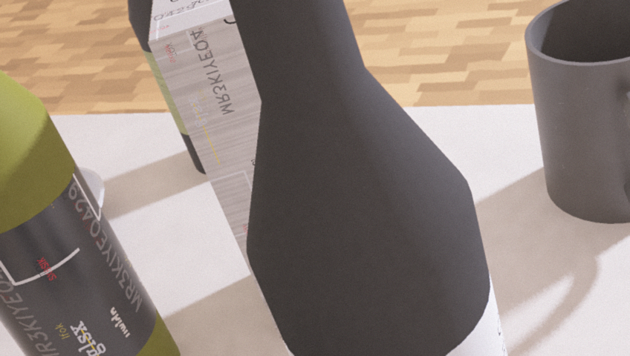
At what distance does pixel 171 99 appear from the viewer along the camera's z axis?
629mm

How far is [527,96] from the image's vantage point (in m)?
1.78

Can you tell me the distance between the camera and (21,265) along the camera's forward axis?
405 mm

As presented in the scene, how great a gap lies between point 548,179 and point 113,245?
0.885 ft

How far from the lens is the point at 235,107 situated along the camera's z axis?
406mm

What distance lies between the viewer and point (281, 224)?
242 millimetres

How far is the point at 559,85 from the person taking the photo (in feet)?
1.49

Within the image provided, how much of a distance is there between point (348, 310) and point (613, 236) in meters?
0.30

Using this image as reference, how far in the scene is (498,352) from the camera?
285mm

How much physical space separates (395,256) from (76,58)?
2.61 meters

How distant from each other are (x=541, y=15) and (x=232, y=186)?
21.5 centimetres

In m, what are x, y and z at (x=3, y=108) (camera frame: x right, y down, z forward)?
(-0.145, -0.032, 0.382)

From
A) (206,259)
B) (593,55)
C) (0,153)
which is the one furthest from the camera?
(206,259)

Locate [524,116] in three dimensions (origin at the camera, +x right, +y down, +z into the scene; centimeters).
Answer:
(15.6, -4.6, 61.1)

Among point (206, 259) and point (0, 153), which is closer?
point (0, 153)

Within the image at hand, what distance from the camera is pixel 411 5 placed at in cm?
230.0

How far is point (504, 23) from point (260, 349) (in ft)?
5.67

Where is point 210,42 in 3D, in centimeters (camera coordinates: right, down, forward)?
(-4.9, -6.4, 38.5)

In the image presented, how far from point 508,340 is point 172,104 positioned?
0.32 metres

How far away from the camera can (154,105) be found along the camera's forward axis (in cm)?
225.1

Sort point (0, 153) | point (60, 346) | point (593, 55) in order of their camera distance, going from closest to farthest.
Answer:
point (0, 153), point (60, 346), point (593, 55)

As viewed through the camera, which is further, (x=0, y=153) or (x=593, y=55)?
(x=593, y=55)

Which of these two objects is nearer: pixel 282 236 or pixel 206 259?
pixel 282 236
